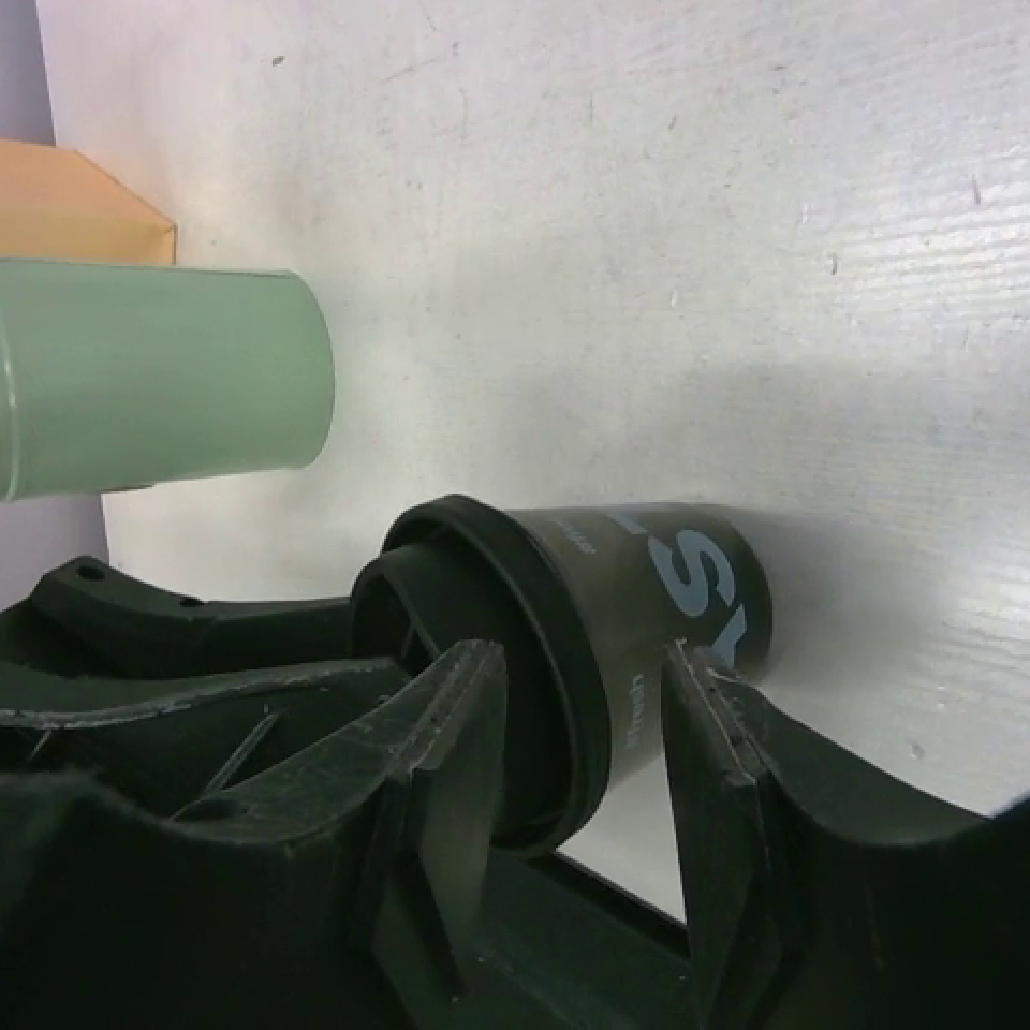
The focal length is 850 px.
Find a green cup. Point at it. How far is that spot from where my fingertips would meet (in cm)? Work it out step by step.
Where the fingertips would meet: pixel (569, 618), depth ≈ 14.9 cm
Green cup: pixel (86, 376), depth ≈ 34.4 cm
Forward = object depth - fingertip depth = 34.4 - 14.9 = 19.5 cm
Right of the fingertips ≈ -20.2 cm
Down from the fingertips ≈ -7.4 cm
Distance = sqrt(forward^2 + right^2 + down^2) = sqrt(19.5^2 + (-20.2)^2 + (-7.4)^2) = 29.0 cm
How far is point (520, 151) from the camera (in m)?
0.30
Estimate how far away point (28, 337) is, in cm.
33.1
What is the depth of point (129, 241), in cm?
52.3
